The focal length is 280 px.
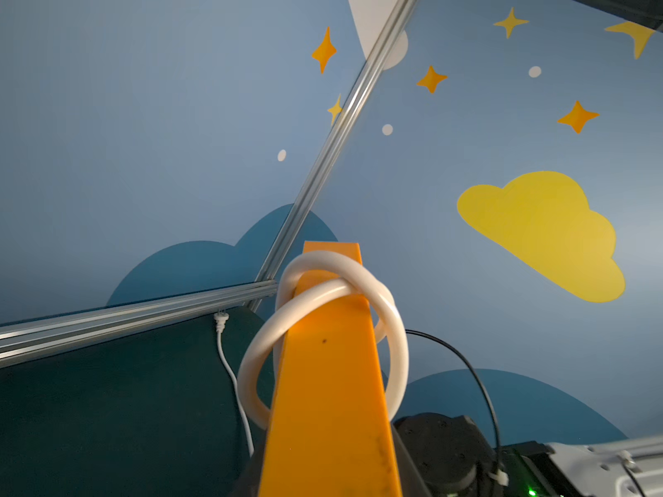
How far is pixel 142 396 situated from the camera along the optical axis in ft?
1.314

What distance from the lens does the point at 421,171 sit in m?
0.658

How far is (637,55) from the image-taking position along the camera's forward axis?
54.6 centimetres

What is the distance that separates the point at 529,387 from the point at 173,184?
78.9 centimetres

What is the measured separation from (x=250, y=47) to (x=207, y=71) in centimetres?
7.6

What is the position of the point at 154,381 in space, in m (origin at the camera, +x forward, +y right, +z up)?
(0.430, -0.285, -0.200)

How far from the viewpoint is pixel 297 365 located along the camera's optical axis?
86 millimetres

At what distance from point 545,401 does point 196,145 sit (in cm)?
82.0

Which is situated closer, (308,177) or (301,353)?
(301,353)

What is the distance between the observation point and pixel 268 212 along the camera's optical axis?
0.670 meters

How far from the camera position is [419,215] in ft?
2.164

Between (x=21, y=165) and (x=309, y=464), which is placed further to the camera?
(x=21, y=165)

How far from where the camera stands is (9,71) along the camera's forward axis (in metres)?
0.237

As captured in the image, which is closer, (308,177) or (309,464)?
(309,464)

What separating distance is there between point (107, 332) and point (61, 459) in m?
0.154

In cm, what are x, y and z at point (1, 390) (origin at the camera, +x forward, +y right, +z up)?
(31.4, -39.5, -15.8)

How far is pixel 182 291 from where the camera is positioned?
56.5 centimetres
